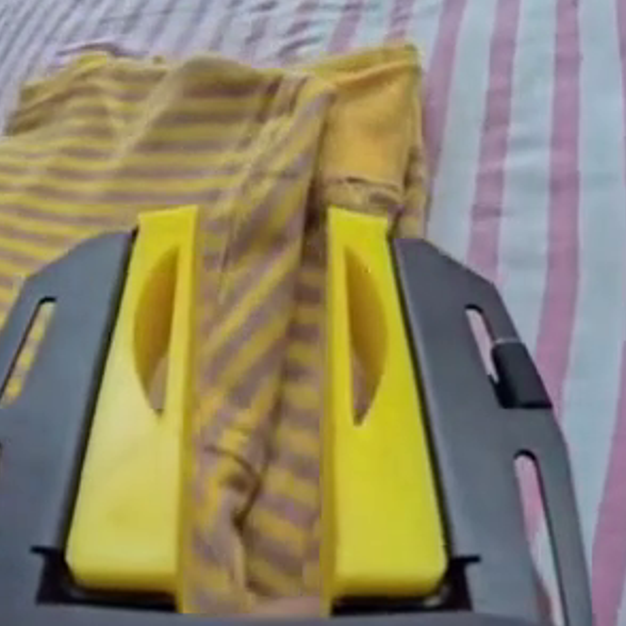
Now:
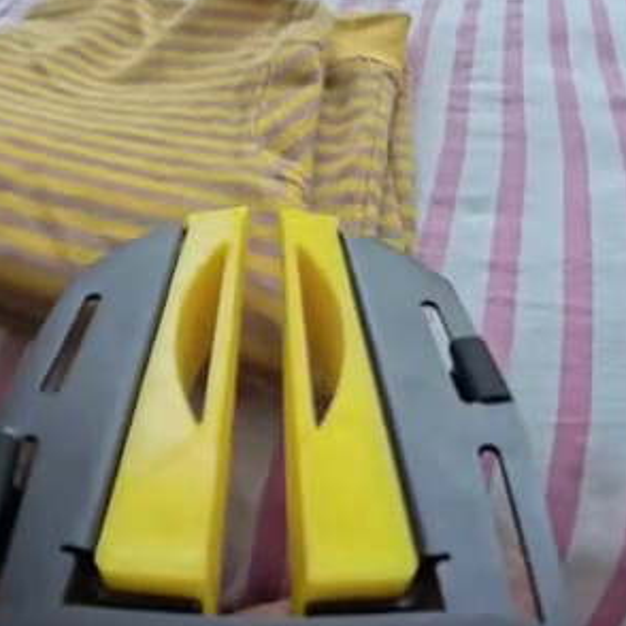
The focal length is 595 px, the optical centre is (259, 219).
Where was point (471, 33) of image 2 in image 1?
[508, 50]
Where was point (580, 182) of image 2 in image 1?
out of view
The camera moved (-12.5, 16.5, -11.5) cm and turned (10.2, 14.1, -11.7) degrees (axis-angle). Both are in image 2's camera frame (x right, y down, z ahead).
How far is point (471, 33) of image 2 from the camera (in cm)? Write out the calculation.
In image 1: (508, 50)
Lens distortion: too large to triangulate
Depth ≈ 55.8 cm
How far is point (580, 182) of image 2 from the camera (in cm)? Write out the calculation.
In image 1: out of view, so can't triangulate
Depth ≈ 38.7 cm
